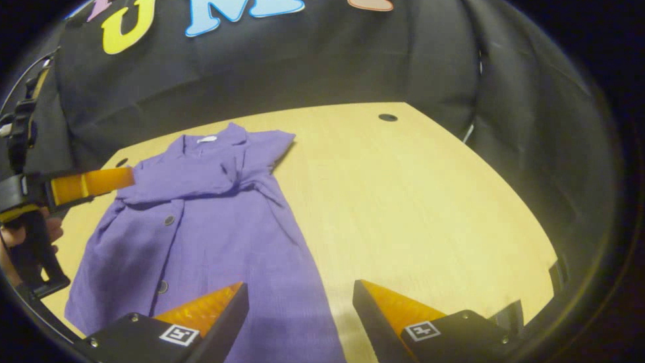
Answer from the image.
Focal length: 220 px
**Who is nearer to the camera, the spot at pixel (300, 192) or the spot at pixel (405, 69)?**
spot at pixel (300, 192)

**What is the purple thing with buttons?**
It is a garment with a collar, like a shirt or dress.

**what is distance of the spot at pixel (355, 252) to the camera
Give it in cm. Digits only.**
23.8

**distance camera the purple garment at (205, 238)
Give it in cm. Digits only.**
24.8

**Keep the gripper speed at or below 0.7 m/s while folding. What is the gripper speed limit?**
The gripper speed limit is 0.7 m/s.

**Compare the depth of the spot at pixel (326, 273) and the wooden table at (416, 212); which is closer to the camera?**
spot at pixel (326, 273)

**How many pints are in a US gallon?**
There are 8 pints in a US gallon.

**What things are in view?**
In view are a purple garment, a light wooden table, black and orange grippers, a hand, dark curtains and colorful letters.

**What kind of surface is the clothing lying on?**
Table

